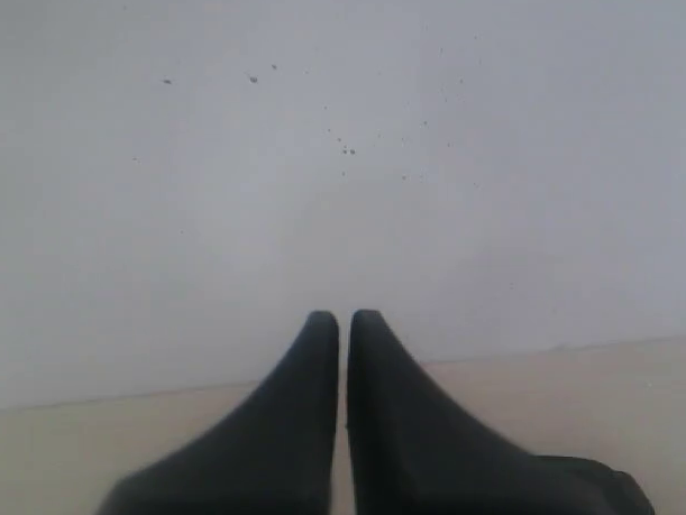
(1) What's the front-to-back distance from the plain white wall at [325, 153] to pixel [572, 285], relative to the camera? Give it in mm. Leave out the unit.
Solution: 132
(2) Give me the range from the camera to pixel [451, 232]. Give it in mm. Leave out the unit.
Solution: 690
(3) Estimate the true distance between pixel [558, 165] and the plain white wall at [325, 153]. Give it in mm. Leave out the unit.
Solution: 284
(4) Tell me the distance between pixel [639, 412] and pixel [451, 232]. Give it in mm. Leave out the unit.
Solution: 310
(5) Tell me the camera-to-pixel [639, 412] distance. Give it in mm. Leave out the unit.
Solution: 681
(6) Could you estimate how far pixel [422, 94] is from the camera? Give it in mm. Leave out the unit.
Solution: 591
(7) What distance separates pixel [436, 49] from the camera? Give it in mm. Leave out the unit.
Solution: 568
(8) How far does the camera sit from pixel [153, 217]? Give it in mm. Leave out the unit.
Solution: 632
